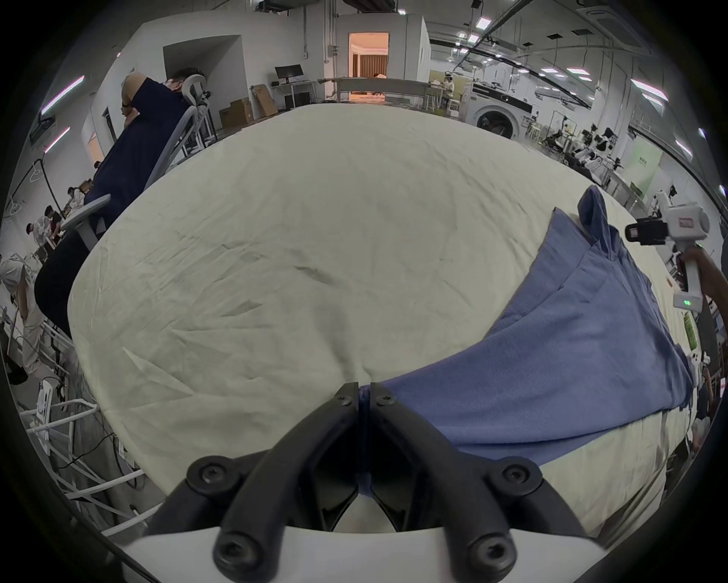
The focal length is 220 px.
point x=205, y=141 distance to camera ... 272.7 cm
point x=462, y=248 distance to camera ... 19.0 cm
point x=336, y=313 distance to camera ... 14.5 cm
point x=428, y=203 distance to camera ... 22.9 cm
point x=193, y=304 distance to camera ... 13.6 cm
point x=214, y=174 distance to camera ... 27.3 cm
